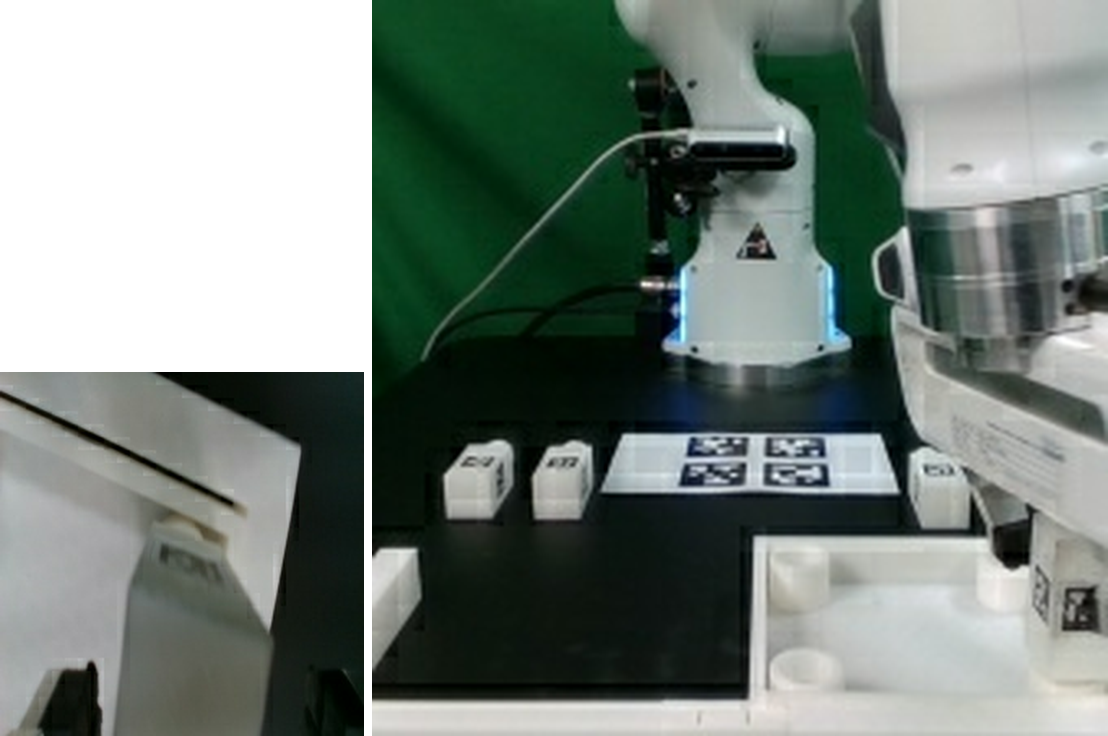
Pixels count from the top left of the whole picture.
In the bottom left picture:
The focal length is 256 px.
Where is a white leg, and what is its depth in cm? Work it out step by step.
Pixel: (195, 616)
Opposite edges: (125, 622), (271, 636)
Span in pixels = sqrt((271 - 125)**2 + (636 - 622)**2) = 147 px
Actual span ~ 3.5 cm
Distance = focal length * actual span / span in pixels = 256 * 3.5 / 147 = 6.1 cm
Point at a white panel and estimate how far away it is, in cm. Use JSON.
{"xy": [98, 551], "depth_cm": 14.3}
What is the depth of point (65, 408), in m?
0.112
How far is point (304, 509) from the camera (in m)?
0.149
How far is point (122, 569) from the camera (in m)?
0.145
